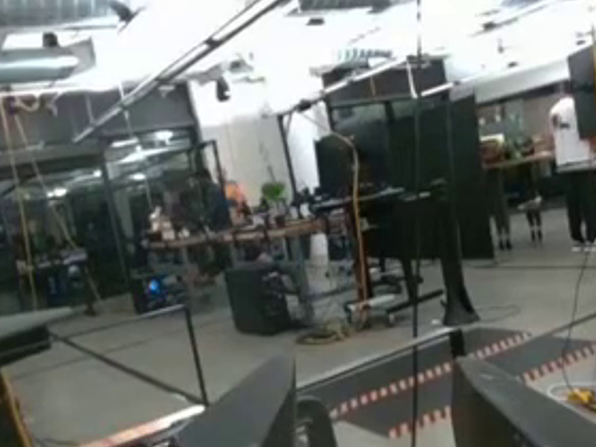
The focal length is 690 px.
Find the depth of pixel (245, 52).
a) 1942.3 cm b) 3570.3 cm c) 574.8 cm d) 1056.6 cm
c

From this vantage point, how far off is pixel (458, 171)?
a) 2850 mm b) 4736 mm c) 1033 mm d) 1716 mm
b

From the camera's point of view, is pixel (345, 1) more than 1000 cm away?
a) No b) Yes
a

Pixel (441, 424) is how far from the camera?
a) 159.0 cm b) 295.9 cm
b

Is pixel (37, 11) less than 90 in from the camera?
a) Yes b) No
b

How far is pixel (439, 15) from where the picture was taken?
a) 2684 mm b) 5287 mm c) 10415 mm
b

